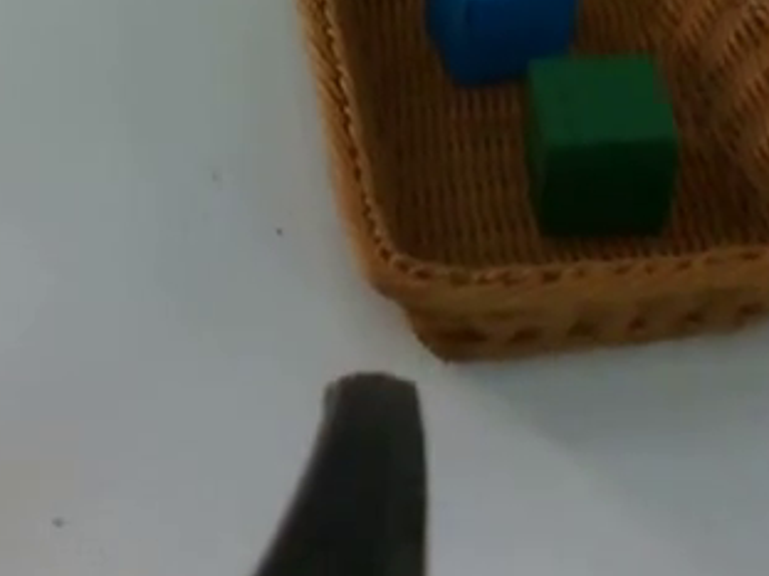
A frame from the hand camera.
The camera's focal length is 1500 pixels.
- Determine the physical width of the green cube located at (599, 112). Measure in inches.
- Just about 2.1 inches.
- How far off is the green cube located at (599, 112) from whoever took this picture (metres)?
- 0.559 metres.
